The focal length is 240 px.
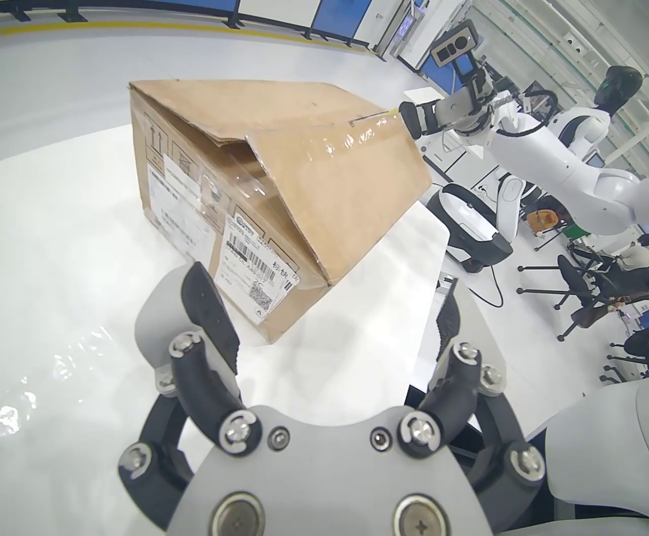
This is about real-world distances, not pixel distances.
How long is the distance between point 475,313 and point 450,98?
0.40 meters

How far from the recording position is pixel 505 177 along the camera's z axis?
1.62 metres

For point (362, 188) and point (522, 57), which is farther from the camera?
point (522, 57)

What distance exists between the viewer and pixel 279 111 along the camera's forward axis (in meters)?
0.23

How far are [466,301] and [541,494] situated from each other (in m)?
0.59

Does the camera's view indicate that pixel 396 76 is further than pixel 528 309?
Yes

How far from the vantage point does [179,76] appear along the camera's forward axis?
5.058 ft

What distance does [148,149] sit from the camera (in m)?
0.21

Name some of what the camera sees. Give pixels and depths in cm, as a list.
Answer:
- box (285,167): 17.7 cm

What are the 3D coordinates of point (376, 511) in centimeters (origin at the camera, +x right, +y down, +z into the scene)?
(0.9, 4.8, 4.5)

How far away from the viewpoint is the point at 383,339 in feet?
1.27

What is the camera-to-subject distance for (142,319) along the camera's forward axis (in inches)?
3.10

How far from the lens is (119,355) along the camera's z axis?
224 mm

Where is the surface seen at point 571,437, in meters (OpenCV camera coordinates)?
(0.407, 0.287, 0.365)

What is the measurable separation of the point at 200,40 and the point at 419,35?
15.969 ft

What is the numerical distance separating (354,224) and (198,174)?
135 millimetres

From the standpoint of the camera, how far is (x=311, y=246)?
0.17m

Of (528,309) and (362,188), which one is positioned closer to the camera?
(362,188)
